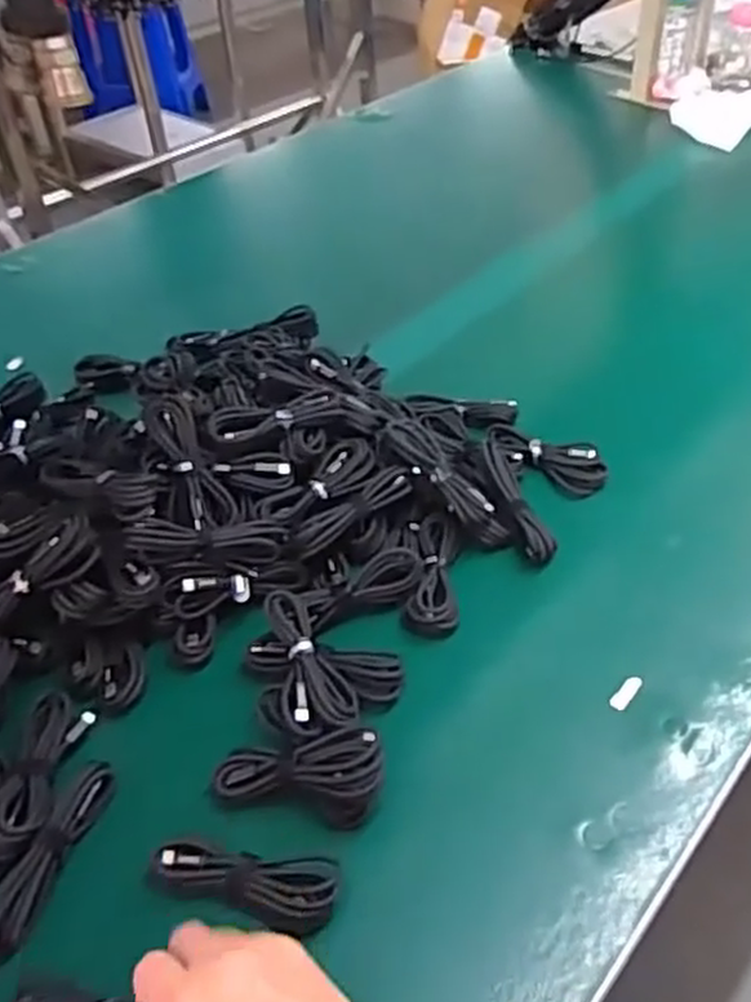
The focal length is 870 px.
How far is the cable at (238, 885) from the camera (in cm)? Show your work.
Edge pixels: (148, 875), (337, 898)
Actual span: about 10.7 cm
Span in the image = sqrt((337 - 148)^2 + (898 - 875)^2) = 190 px
Depth = focal length * actual span / span in the image = 870 * 10.7 / 190 = 49.0 cm
